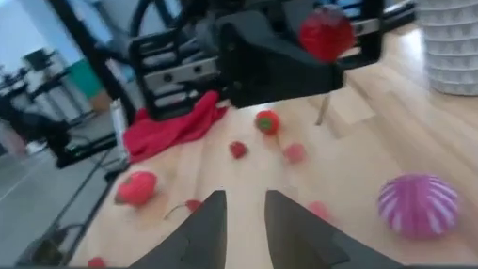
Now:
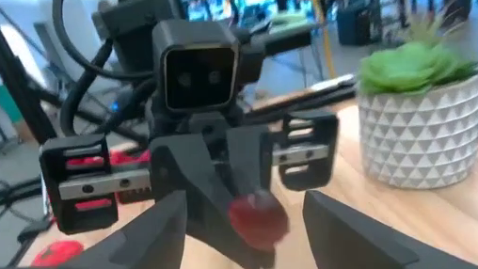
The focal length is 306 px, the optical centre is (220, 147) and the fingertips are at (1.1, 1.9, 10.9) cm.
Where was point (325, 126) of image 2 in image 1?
[372, 0]
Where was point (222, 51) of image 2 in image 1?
out of view
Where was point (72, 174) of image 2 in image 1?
[152, 70]
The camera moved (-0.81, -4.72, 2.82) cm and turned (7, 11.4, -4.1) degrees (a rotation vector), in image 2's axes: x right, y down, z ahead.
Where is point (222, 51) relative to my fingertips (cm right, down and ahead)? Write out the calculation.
Match in image 1: out of view, so can't triangulate
Depth by eye ~ 17.9 cm
Right of the camera = (x - centre x) * depth / focal length = (222 - 220) * 17.9 / 306 = 0.1 cm
Down from the camera = (y - centre y) * depth / focal length = (51 - 147) * 17.9 / 306 = -5.6 cm
From the fingertips = (right, down, depth) - fingertips = (0.1, -5.6, 17.9) - (1.1, 1.9, 10.9) = (-1.0, -7.5, 7.0) cm
Would closing now pinch that exact spot? no
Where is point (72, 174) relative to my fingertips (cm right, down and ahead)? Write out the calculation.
Match in image 1: (152, 70)
Lens distortion: small
Corrected for the turn = (152, 70) rotated by (-7, -11.4, 4.1) degrees = (92, 98)
Parallax in y = 98 - 174 = -76 px
Pixels from centre = 98 - 147 = -49 px
Depth = (focal length * move down - pixels from centre * move ahead) / parallax = (306 * (-4.72) - (-49) * 2.82) / (-76) = (-1444.32 - (-138.18)) / (-76) = -1306.14 / (-76) = 17.2 cm
Right of the camera = (x - centre x) * depth / focal length = (72 - 220) * 17.2 / 306 = -8.3 cm
Down from the camera = (y - centre y) * depth / focal length = (174 - 147) * 17.2 / 306 = 1.5 cm
From the fingertips = (right, down, depth) - fingertips = (-8.3, 1.5, 17.2) - (1.1, 1.9, 10.9) = (-9.4, -0.4, 6.3) cm
Would closing now pinch that exact spot? no
